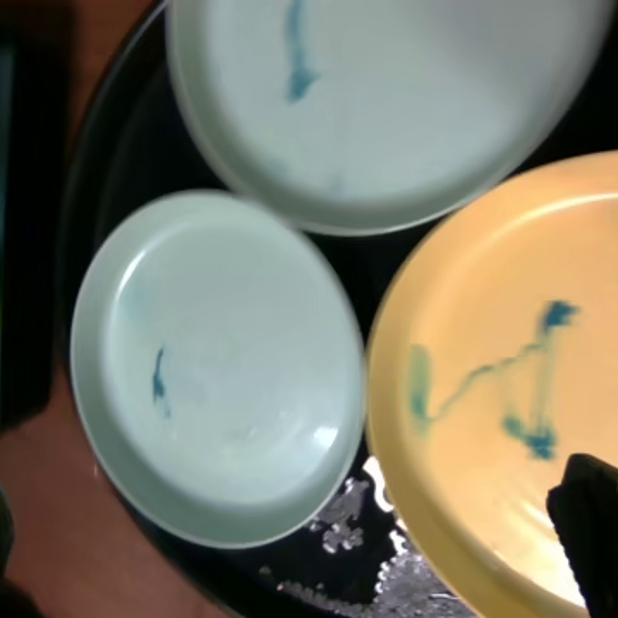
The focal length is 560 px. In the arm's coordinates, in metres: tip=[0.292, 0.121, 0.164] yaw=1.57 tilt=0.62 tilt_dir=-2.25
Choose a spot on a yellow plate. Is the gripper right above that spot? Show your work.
Yellow plate: pixel (617, 344)
Where the gripper would land: (457, 372)
Gap right in the picture ≈ 0.058 m
Gap up in the picture ≈ 0.016 m
Picture right, in the arm's axes = (cos(yaw), sin(yaw)) = (cos(1.57), sin(1.57)) = (0.001, 1.000)
Picture up, in the arm's axes = (-sin(yaw), cos(yaw)) = (-1.000, 0.001)
Move = gap right * picture right + gap up * picture up = 0.058 * (0.001, 1.000) + 0.016 * (-1.000, 0.001) = (-0.016, 0.058) m
Goal = tip + move = (0.292, 0.121) + (-0.016, 0.058) = (0.276, 0.179) m
Length of the move = sqrt((-0.016)^2 + 0.058^2) = 0.060 m
Lined up (within 0.02 m)? 0.060 >= 0.02, so no
